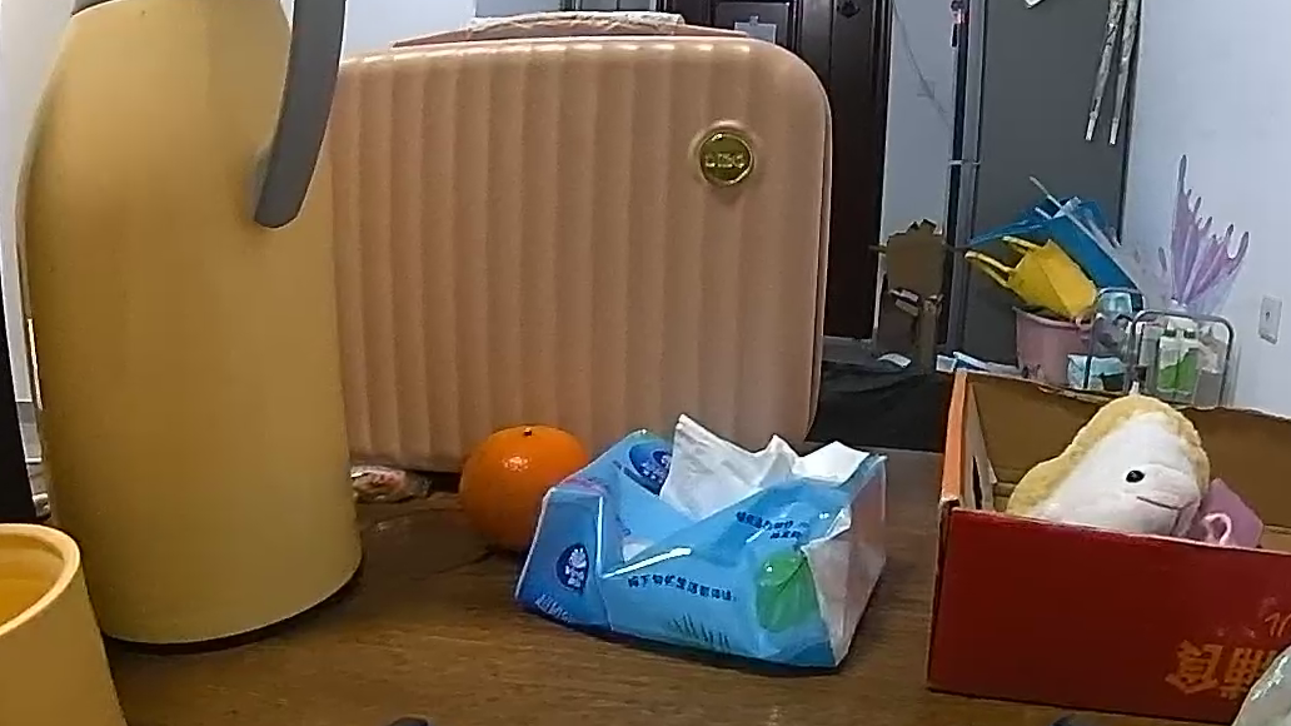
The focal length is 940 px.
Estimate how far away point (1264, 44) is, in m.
1.633
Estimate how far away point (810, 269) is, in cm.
44.1
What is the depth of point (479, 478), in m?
0.405
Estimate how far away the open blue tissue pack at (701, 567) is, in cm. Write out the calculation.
Physical size ≈ 8.2 cm
Opposite edges: (685, 651), (727, 441)
Size in pixels = √((727 - 685)² + (651 - 441)²) = 214 px
Distance = focal length × physical size / size in pixels = 940 × 8.2 / 214 = 36.0 cm
